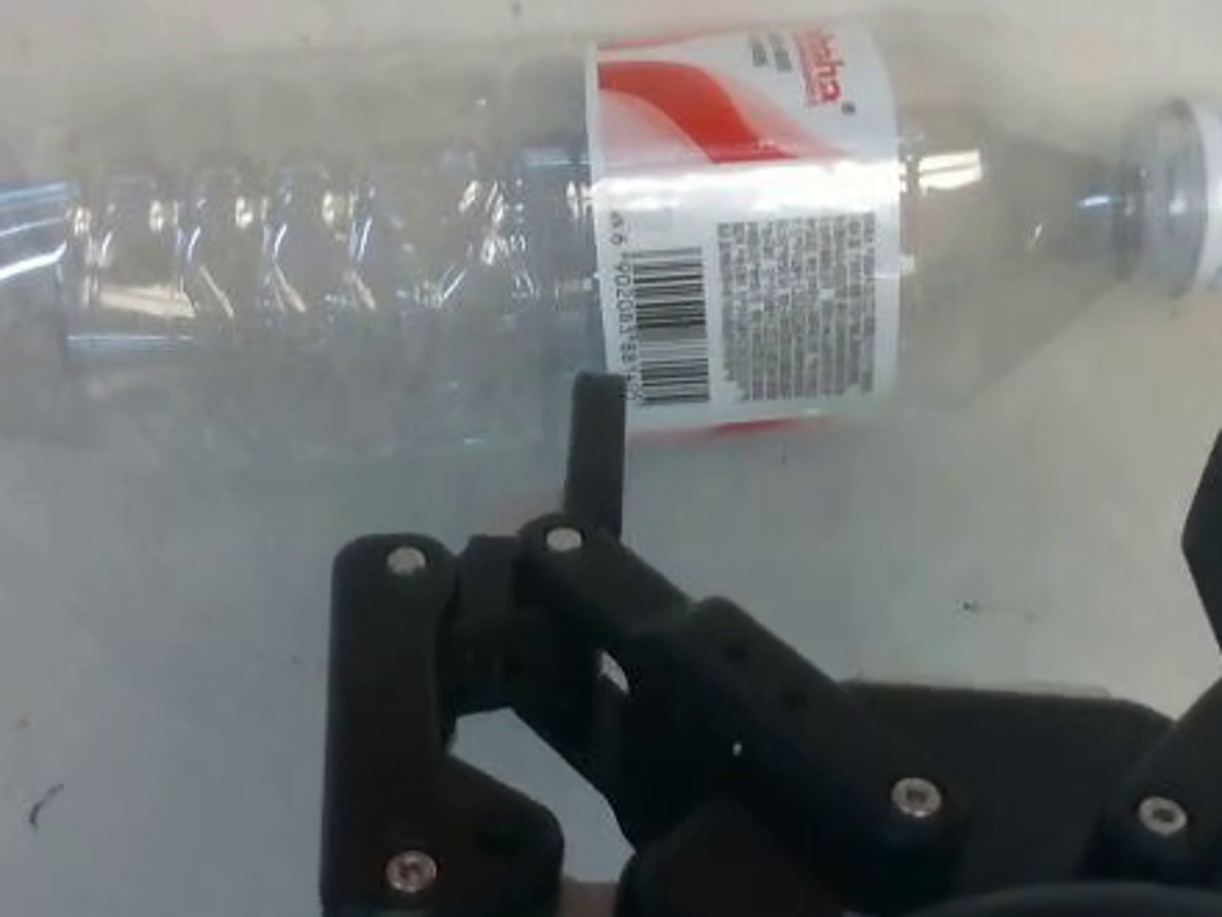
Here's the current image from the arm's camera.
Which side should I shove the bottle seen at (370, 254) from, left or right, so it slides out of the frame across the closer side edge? right
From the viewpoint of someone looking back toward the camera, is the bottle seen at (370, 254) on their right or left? right
